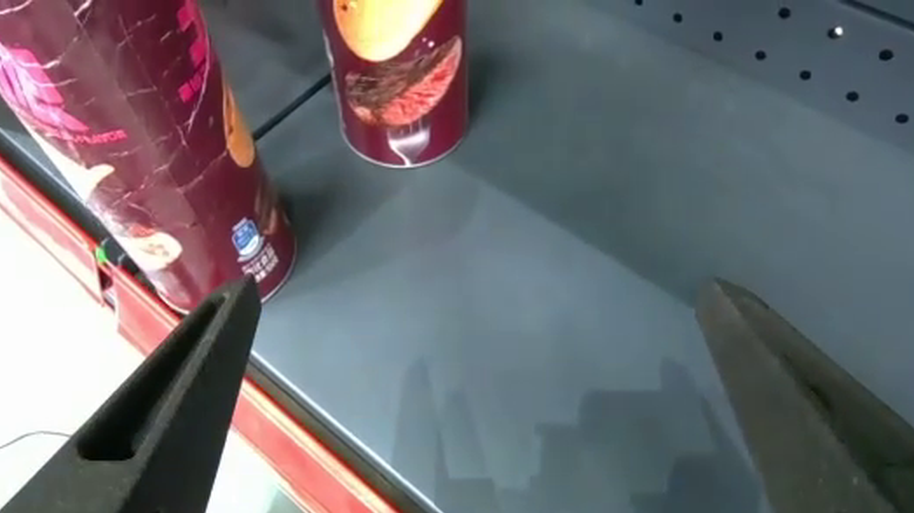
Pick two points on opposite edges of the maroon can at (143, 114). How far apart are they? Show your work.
Actual size ≈ 5.4 cm
Opposite edges: (65, 175), (217, 58)
Size in the image = √((217 - 65)² + (175 - 58)²) = 192 px
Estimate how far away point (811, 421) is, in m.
0.082
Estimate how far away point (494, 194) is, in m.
0.276
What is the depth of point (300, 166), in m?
0.286
